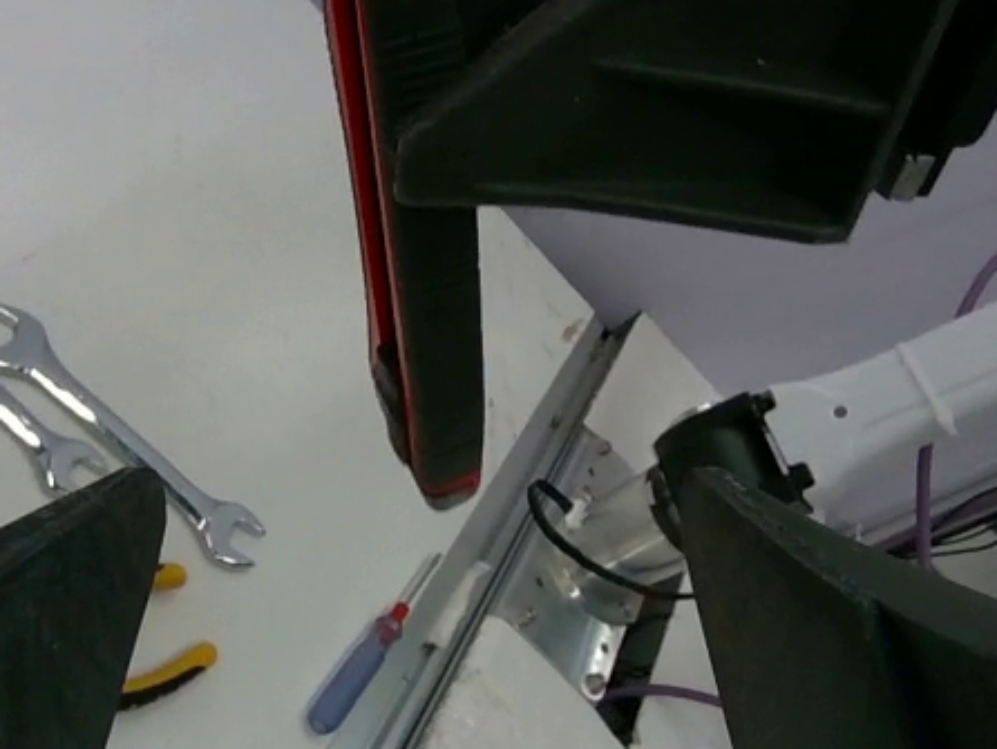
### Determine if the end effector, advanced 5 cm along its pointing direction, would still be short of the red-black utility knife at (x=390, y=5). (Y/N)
N.

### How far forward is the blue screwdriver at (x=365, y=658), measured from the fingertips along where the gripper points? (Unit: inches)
3.6 in ahead.

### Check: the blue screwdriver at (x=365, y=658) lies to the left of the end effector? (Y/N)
Y.

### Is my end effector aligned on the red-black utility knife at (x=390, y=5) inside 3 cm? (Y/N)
N.

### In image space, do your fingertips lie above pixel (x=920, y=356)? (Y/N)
N.

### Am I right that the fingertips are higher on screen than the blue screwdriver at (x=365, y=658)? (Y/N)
Y.

